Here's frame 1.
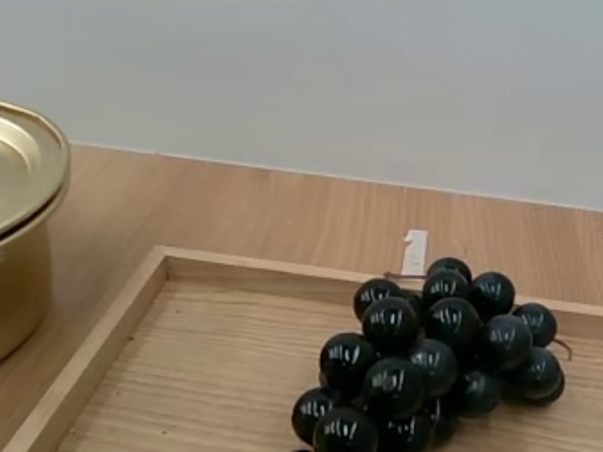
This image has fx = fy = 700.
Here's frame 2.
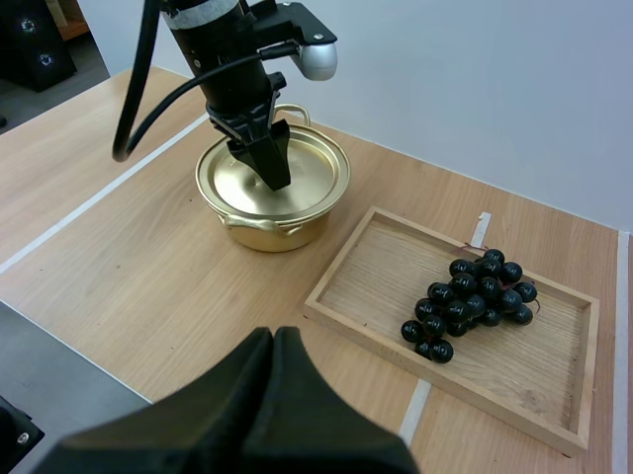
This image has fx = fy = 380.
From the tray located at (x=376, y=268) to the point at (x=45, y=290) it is 35.1 cm.
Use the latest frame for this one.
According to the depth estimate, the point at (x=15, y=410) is 32.2 cm from the camera.
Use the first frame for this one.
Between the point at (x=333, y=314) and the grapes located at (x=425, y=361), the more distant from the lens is the point at (x=333, y=314).
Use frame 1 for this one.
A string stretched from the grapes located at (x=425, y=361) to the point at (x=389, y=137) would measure 25.5 cm.
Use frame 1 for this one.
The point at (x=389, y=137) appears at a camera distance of 46.9 cm.
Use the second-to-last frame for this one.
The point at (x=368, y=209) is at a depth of 45.2 cm.
